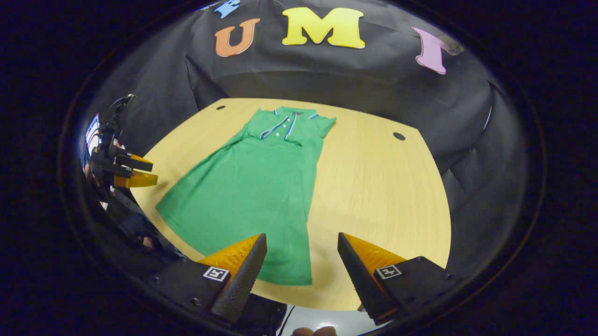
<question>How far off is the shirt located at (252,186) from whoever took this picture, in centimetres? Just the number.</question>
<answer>29.9</answer>
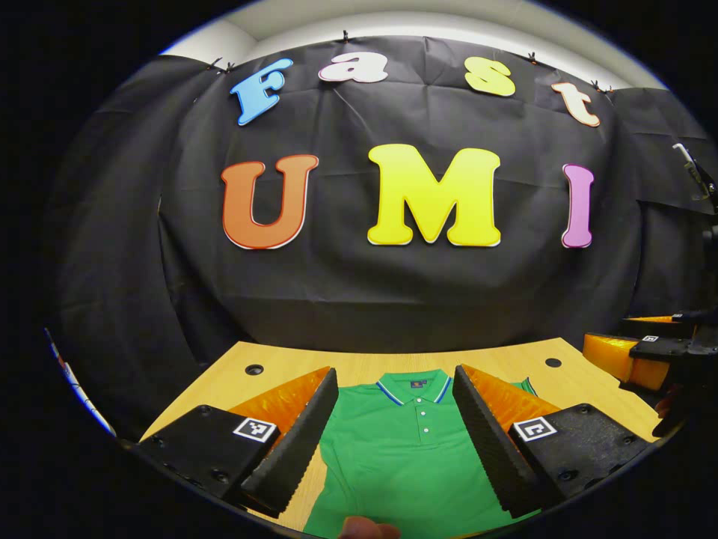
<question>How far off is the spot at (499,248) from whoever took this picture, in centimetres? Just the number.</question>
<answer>53.0</answer>
